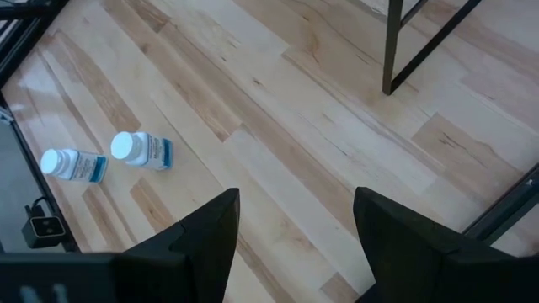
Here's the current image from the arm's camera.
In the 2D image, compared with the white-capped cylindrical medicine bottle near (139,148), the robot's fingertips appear lower.
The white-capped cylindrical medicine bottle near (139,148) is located 333 millimeters from the end effector's fingertips.
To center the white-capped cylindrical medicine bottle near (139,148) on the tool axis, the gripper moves 199 millimeters left and 68 millimeters down.
